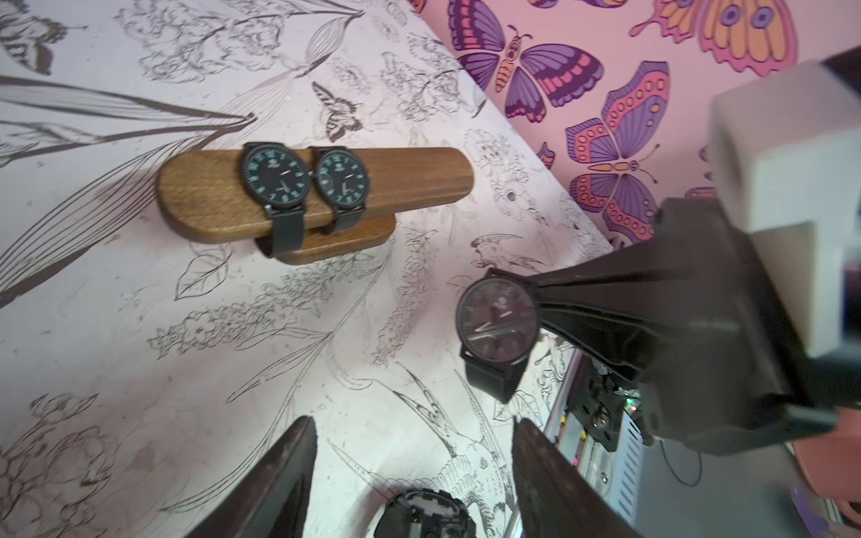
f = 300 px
Figure out the length of the endmost watch at pixel (497, 320).
roughly 6 cm
I'd like to know the width of the endmost watch at pixel (497, 320).
roughly 4 cm
What depth does the camera see the brown wooden stand at pixel (210, 211) at?
roughly 17 cm
Compare the depth of the endmost watch at pixel (497, 320) and the strap at pixel (288, 221); which is closer to the camera?
the endmost watch
